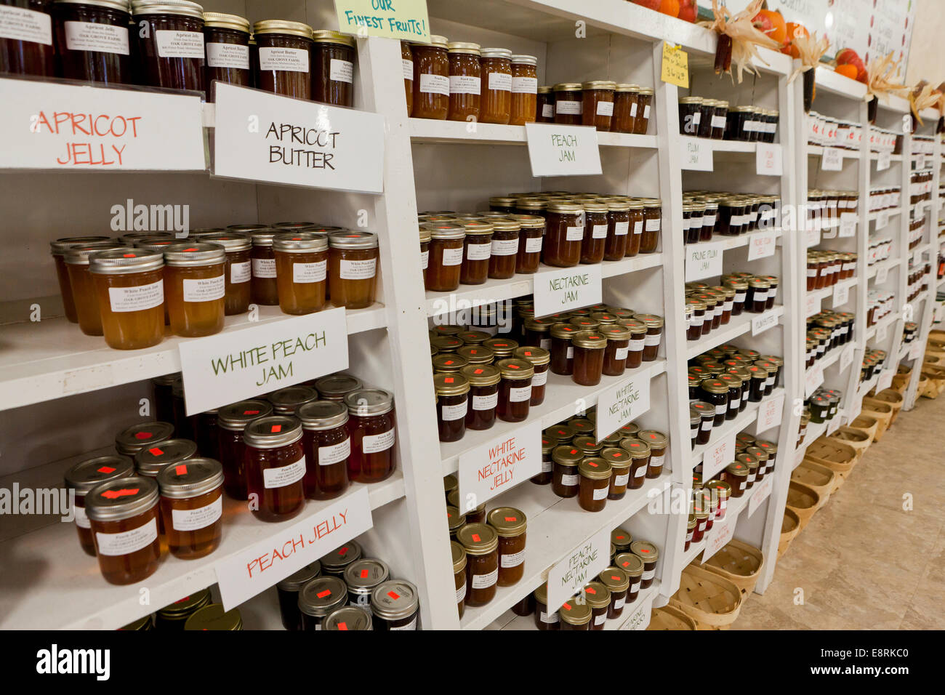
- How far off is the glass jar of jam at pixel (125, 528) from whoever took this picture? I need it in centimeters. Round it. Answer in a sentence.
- In this image, the depth of the glass jar of jam at pixel (125, 528) is roughly 65 centimeters.
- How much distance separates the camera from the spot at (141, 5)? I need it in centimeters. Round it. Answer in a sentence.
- The spot at (141, 5) has a depth from the camera of 63 centimeters.
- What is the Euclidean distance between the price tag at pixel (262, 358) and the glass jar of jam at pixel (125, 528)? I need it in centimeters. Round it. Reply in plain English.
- Straight-line distance, the price tag at pixel (262, 358) to the glass jar of jam at pixel (125, 528): 20 centimeters.
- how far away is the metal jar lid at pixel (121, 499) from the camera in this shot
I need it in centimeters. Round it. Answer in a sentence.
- In camera coordinates, the metal jar lid at pixel (121, 499) has a depth of 65 centimeters.
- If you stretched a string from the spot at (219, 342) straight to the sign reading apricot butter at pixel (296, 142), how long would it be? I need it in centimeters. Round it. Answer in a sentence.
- The segment joining the spot at (219, 342) and the sign reading apricot butter at pixel (296, 142) has a length of 21 centimeters.
